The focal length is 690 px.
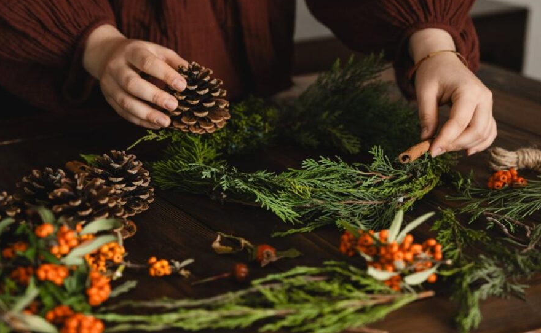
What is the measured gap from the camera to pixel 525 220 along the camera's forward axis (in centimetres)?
86

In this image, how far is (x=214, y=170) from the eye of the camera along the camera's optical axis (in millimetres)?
923

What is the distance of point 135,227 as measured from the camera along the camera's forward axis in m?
0.83

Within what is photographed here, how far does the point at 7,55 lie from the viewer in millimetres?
1166

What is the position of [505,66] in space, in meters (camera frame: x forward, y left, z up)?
(2.30, -0.79, 0.34)

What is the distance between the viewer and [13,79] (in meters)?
1.26

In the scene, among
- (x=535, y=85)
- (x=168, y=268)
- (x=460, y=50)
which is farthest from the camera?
(x=535, y=85)

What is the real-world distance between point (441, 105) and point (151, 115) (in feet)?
1.41

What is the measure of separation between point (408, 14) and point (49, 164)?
65cm

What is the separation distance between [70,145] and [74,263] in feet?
1.57

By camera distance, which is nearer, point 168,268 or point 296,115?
point 168,268

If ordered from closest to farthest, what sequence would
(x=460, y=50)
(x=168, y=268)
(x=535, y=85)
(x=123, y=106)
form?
(x=168, y=268), (x=123, y=106), (x=460, y=50), (x=535, y=85)

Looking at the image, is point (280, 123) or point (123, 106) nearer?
point (123, 106)

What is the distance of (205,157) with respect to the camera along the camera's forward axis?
3.31 feet

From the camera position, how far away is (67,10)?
3.64ft

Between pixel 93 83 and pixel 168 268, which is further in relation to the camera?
pixel 93 83

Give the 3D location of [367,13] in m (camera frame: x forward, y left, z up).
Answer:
(1.26, -0.18, 0.28)

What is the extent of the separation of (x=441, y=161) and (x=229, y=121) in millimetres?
333

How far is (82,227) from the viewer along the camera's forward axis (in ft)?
2.52

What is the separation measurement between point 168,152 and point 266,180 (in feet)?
0.63

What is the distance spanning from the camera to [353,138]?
3.61ft

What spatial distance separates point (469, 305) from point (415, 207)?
0.26 metres

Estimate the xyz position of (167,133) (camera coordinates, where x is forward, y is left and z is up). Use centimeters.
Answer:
(103, 15, 5)
